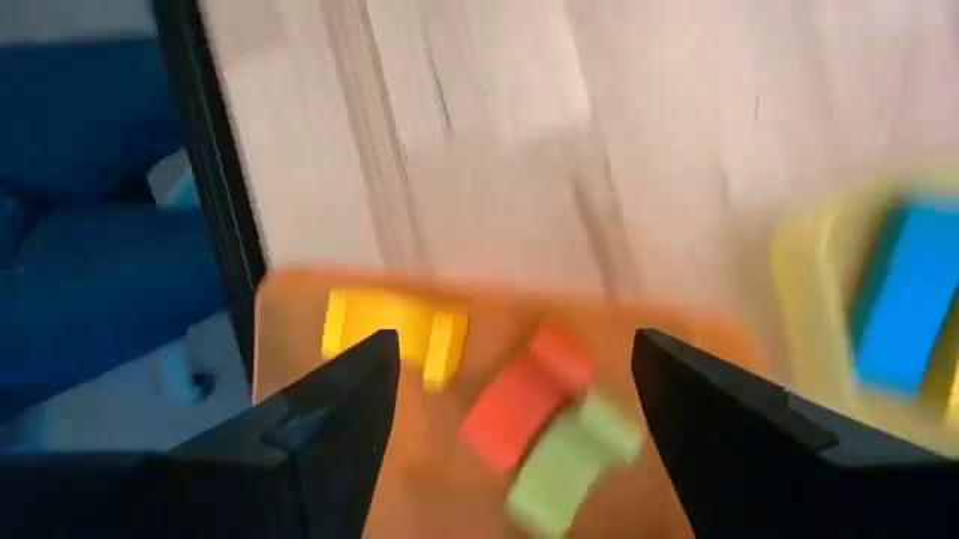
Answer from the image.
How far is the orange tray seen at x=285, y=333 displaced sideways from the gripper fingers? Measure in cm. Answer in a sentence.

Lining my fingers up with the orange tray seen at x=285, y=333 takes a sideways move of 9.2 centimeters left.

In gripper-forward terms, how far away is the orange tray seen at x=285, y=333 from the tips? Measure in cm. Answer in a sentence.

Along where the gripper points, the separation between its tips and the orange tray seen at x=285, y=333 is 8.7 centimeters.

